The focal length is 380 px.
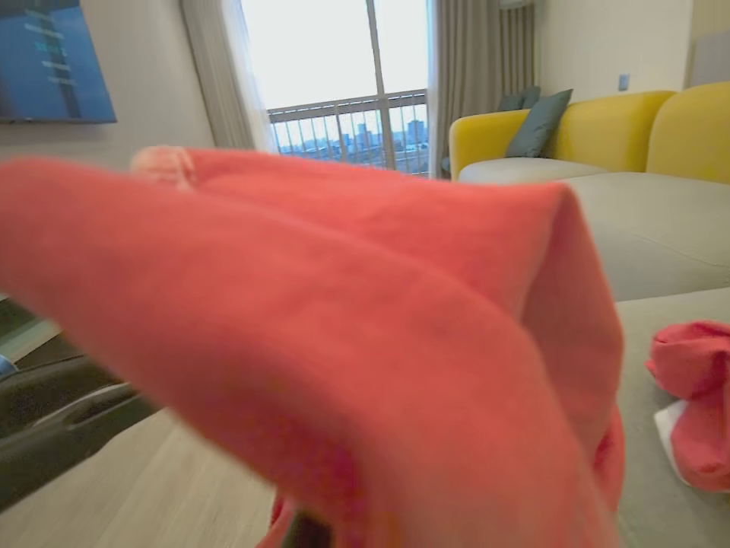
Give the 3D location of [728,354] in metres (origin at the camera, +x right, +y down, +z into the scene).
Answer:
(0.271, 0.060, 0.256)

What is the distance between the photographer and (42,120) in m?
1.741

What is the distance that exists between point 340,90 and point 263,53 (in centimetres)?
79.2

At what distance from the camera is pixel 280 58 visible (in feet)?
12.430

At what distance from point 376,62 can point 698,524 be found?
426.7cm

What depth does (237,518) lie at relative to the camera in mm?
746

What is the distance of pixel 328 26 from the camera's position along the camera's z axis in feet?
12.133

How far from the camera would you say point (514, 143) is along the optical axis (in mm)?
2772

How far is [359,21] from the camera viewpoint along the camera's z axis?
3.691 m

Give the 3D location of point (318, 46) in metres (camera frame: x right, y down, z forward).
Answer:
(-0.453, -2.229, 3.756)

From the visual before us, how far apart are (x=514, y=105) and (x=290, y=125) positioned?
7.369 feet

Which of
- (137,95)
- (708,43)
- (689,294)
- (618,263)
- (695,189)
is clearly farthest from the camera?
(137,95)

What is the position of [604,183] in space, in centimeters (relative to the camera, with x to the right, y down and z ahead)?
(89.3, -33.9, 134.2)

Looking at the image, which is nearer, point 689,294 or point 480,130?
point 689,294

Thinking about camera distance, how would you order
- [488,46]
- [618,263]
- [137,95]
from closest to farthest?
[618,263] → [137,95] → [488,46]

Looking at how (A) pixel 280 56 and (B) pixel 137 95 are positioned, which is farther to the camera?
(A) pixel 280 56

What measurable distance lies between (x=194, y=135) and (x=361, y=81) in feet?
5.649

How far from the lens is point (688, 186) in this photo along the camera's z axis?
1116 mm

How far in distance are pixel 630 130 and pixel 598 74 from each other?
1114mm

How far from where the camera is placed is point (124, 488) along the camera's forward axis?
0.871 meters

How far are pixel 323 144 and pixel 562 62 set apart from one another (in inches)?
93.84

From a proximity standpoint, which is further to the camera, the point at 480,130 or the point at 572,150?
the point at 480,130

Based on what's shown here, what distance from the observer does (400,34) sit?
374.7 centimetres
